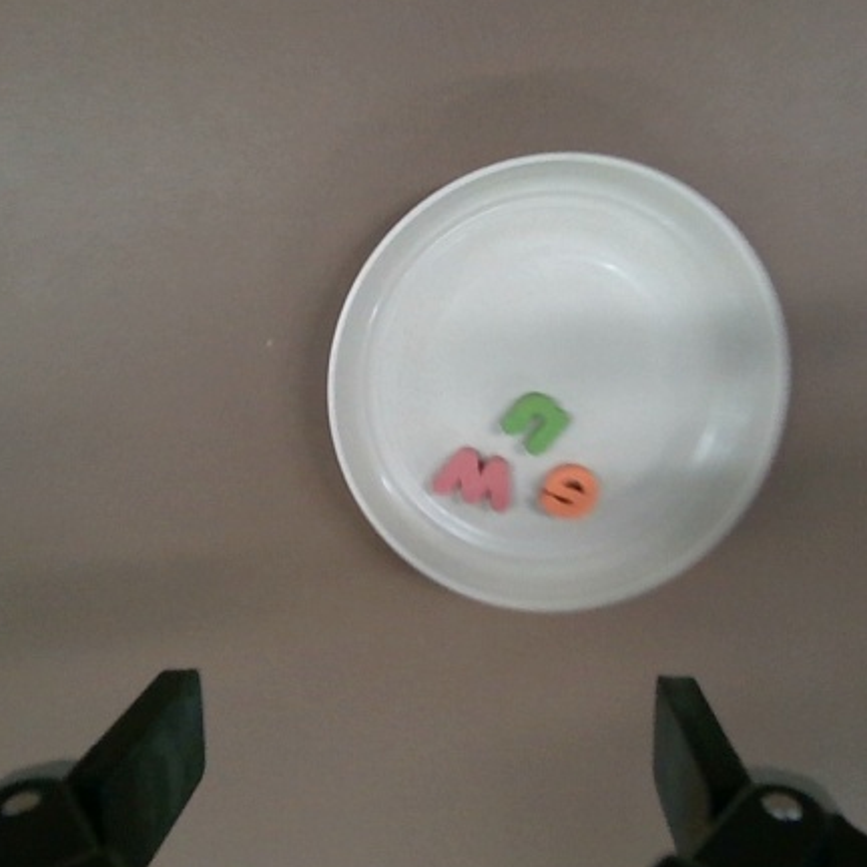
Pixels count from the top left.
**Question:** the plate how wide
Give it in millimeters.
**Answer:** 197 mm.

**Question:** So how far is the plate at (572, 277) from the pink letter at (478, 478), in millimeters?
**Answer:** 99 mm.

